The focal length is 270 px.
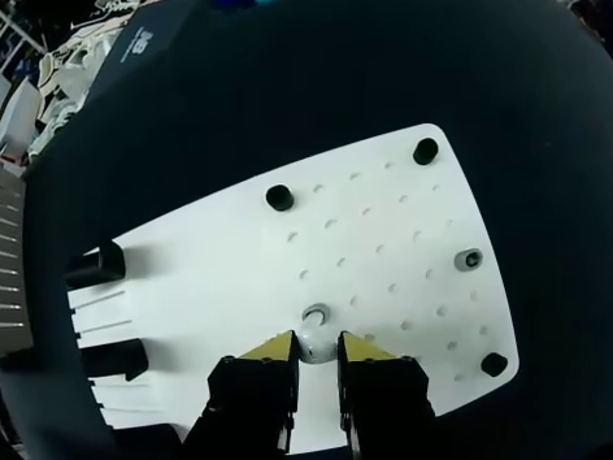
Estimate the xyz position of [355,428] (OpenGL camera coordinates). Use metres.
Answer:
(0.015, -0.062, -0.069)

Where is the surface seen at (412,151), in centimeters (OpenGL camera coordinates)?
(5.8, 4.3, -13.8)

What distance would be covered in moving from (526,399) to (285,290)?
0.560 feet

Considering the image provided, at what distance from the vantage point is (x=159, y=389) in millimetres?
136

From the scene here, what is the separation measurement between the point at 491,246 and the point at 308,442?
0.15 m

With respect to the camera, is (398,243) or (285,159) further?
(285,159)

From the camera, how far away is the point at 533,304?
0.12 m

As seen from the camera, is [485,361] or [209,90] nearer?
[485,361]

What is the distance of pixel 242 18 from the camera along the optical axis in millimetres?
189

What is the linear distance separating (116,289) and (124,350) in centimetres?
5.2

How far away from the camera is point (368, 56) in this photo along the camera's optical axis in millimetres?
161

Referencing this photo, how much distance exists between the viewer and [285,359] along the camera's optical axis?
0.10m

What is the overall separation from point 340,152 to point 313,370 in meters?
0.12

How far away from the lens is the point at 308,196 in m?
0.14

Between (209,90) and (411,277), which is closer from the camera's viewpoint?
(411,277)

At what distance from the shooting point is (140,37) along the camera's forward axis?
397mm

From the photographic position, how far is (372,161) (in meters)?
0.14

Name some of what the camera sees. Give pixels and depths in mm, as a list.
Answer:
- small white earbud [316, 321]: 126 mm
- board [391, 229]: 133 mm
